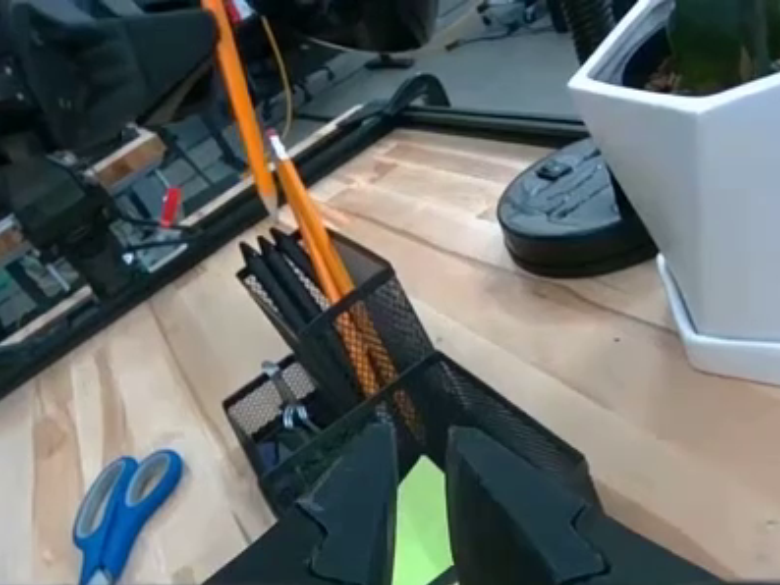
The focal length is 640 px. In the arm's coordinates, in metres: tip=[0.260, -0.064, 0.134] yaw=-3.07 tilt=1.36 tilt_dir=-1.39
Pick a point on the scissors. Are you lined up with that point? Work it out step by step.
Scissors: pixel (134, 483)
Spot straight below the gripper: below the picture
Gap right in the picture ≈ -0.252 m
Gap up in the picture ≈ 0.214 m
Picture right, in the arm's axes = (cos(yaw), sin(yaw)) = (cos(-3.07), sin(-3.07)) = (-0.997, -0.072)
Picture up, in the arm's axes = (-sin(yaw), cos(yaw)) = (0.072, -0.997)
Move = gap right × picture right + gap up × picture up = -0.252 × (-0.997, -0.072) + 0.214 × (0.072, -0.997) = (0.267, -0.195) m
Target = tip + move = (0.260, -0.064) + (0.267, -0.195) = (0.527, -0.259) m
Length of the move = √(0.267² + (-0.195)²) = 0.331 m
Lined up (within 0.02 m)? 0.331 ≥ 0.02, so no
